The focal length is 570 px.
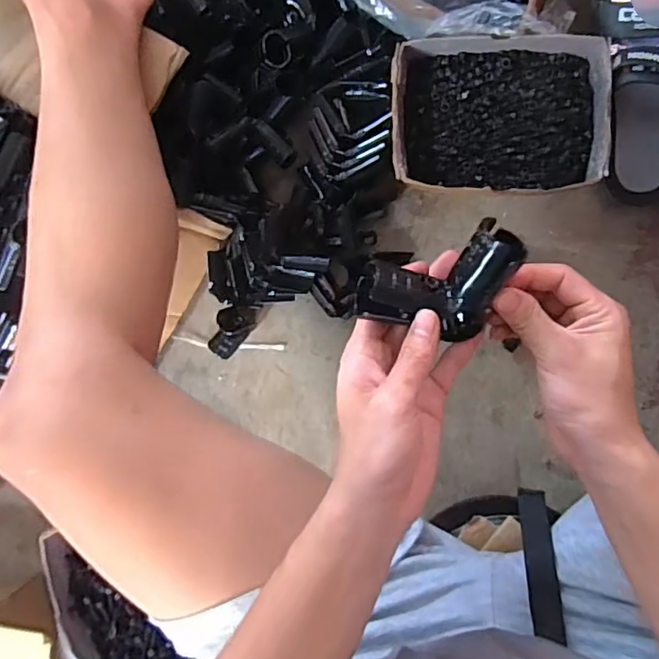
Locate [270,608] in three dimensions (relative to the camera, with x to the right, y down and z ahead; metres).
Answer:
(-0.029, 0.153, 0.351)

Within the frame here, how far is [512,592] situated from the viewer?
0.455m

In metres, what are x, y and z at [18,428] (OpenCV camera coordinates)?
(-0.214, 0.064, 0.446)

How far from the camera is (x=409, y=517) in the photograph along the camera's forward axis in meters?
0.356

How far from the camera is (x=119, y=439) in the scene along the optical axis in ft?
1.481

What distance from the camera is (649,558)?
341 millimetres

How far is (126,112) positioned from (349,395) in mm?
350

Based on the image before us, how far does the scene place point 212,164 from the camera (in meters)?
0.610

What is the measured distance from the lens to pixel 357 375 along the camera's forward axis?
1.161 ft

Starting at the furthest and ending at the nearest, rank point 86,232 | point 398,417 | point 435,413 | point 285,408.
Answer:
point 285,408
point 86,232
point 435,413
point 398,417

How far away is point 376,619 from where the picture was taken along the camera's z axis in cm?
46.0

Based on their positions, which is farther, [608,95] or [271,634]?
[608,95]

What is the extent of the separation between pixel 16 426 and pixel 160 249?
169 mm

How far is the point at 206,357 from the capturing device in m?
0.724

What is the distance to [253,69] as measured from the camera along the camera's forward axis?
0.604 meters

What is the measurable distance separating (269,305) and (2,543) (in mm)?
458

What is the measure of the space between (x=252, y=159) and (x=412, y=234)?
20.5 cm

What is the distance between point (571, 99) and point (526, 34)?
88mm

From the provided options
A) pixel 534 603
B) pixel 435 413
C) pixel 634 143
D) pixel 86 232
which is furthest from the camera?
pixel 634 143

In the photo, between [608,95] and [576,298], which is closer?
[576,298]

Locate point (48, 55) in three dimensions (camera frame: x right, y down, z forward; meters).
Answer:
(-0.245, -0.244, 0.508)

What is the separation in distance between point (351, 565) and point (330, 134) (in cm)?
41.7

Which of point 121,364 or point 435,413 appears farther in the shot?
point 121,364
